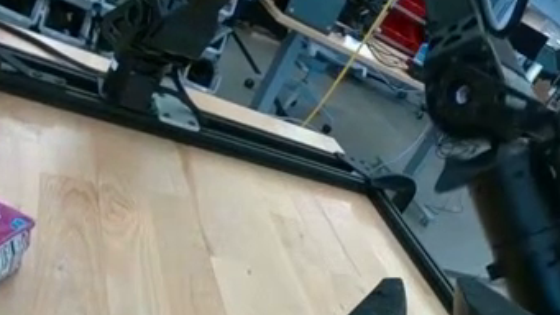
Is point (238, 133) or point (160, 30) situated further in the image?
point (238, 133)

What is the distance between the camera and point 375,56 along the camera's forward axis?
8.367ft

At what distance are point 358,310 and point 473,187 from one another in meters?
0.27

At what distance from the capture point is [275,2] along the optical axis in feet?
7.73

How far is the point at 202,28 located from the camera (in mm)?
593

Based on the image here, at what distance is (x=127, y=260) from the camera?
1.491 feet

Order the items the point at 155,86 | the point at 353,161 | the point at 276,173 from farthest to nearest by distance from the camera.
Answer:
the point at 353,161
the point at 276,173
the point at 155,86

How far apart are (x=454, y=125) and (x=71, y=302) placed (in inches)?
11.33

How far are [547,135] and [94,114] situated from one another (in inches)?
19.27

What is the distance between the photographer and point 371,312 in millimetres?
83

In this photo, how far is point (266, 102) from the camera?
2.98m

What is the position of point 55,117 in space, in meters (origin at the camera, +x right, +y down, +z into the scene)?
(-0.227, -0.039, 0.602)

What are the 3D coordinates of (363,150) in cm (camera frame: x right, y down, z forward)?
(55.5, -4.7, 347.4)

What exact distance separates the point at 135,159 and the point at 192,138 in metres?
0.10

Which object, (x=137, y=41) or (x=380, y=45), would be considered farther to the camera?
(x=380, y=45)

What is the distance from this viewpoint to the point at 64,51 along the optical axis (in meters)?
0.73

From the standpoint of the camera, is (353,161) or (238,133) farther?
(353,161)

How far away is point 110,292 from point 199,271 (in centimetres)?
8.6

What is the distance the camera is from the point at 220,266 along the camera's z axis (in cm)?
49.9

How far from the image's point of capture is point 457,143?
337 mm

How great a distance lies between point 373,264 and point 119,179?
29.8 cm

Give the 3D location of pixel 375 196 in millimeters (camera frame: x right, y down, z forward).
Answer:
(145, 59, 794)

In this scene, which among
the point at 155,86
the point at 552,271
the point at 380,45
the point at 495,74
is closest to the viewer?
the point at 552,271
